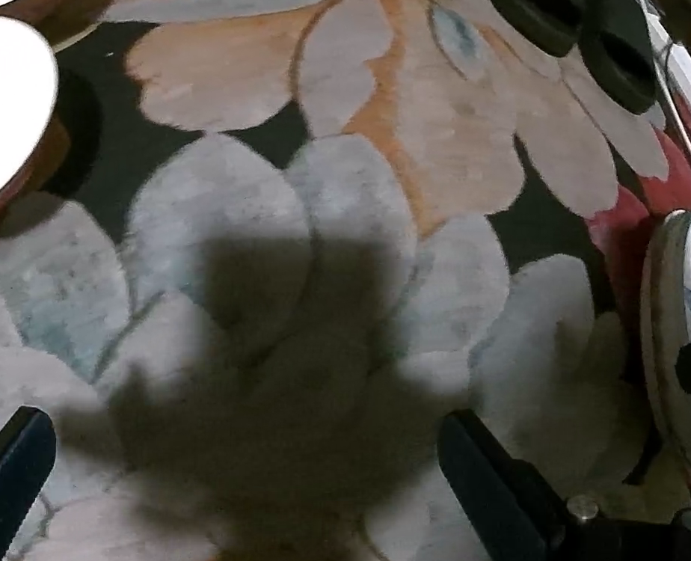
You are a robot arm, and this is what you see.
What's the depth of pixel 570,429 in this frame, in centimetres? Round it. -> 23
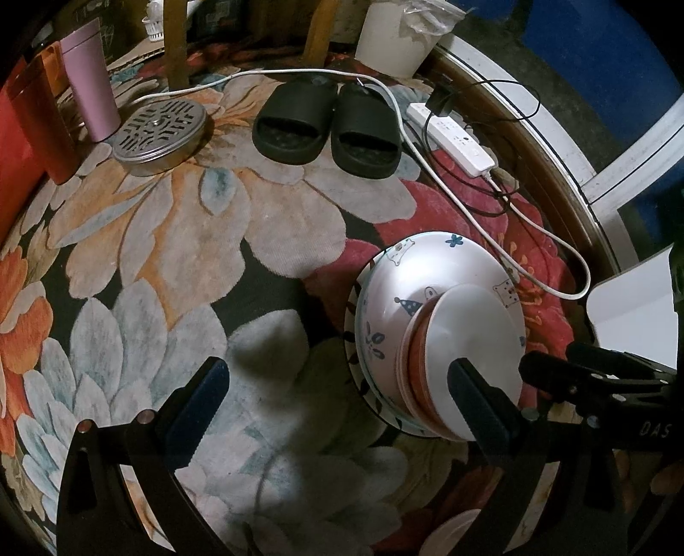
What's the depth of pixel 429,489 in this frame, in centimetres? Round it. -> 20
